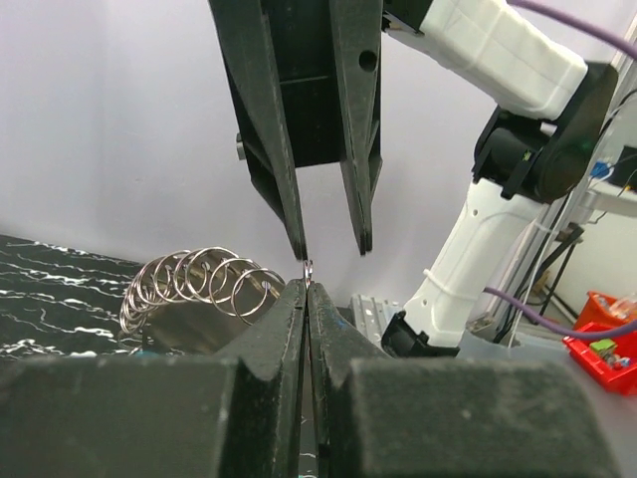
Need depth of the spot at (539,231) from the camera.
around 71.3 centimetres
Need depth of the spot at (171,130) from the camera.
around 65.6 centimetres
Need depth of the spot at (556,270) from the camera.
around 258.0 centimetres
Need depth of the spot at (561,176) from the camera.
around 37.4 centimetres
